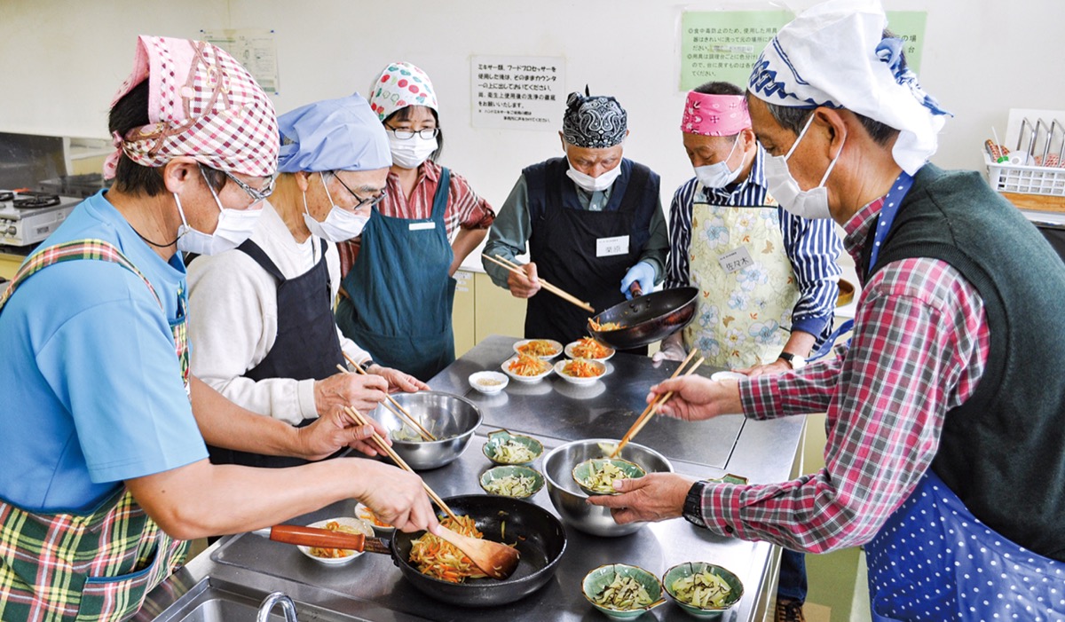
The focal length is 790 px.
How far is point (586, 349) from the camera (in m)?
2.881
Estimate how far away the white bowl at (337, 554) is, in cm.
177.5
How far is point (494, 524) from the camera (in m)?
1.689
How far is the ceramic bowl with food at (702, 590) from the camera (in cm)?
156.2
